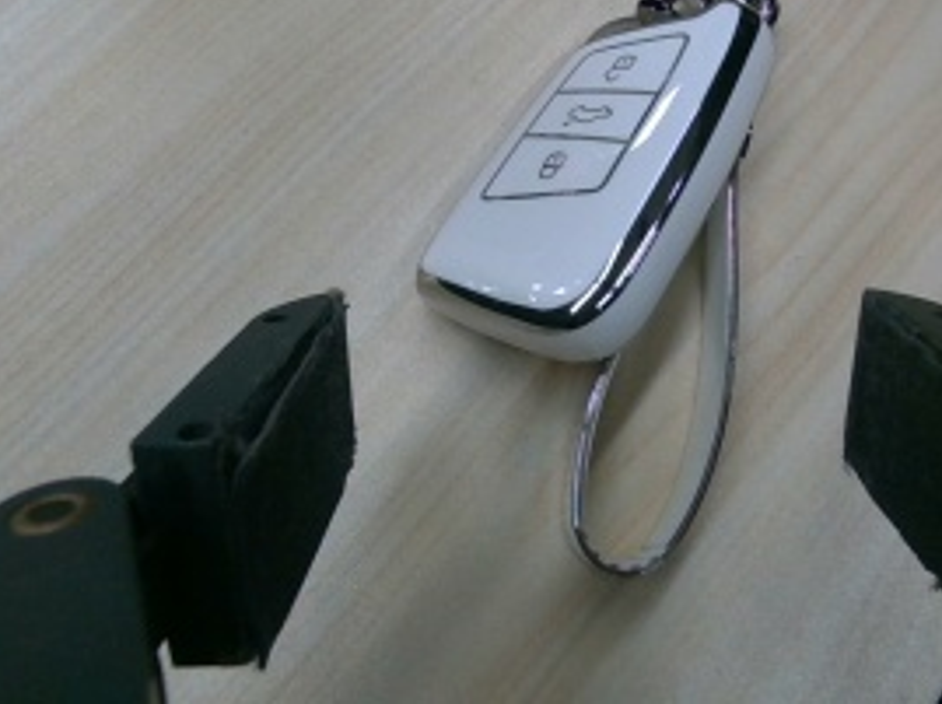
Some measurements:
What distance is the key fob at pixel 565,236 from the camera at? roughly 115mm
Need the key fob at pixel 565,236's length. roughly 68mm
